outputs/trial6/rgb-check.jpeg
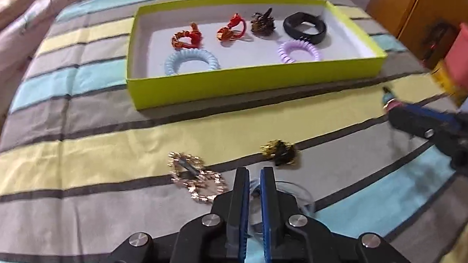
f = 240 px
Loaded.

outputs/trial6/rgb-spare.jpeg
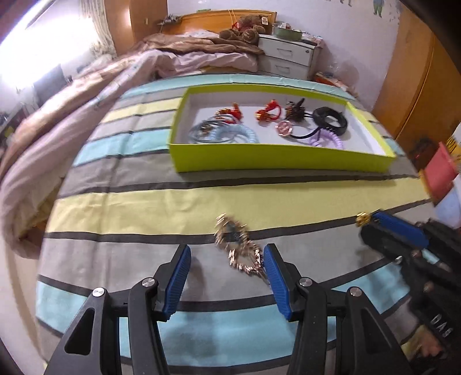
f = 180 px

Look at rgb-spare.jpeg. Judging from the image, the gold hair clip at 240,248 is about 0.06 meters long.
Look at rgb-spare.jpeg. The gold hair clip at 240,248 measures 0.02 meters across.
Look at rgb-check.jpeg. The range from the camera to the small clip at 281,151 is 0.17 meters.
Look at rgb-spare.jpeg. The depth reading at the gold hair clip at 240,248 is 0.13 meters.
